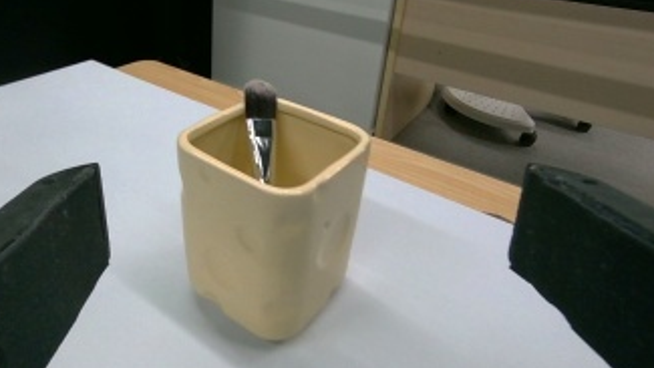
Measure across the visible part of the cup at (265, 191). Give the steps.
Actual size ≈ 13.1 cm
Endpoints: (236, 322), (285, 101)
Size in pixels = sqrt((285 - 236)^2 + (322 - 101)^2) = 226 px
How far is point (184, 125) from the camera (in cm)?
46.7
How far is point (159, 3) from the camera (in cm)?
141.1
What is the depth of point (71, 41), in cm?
122.5
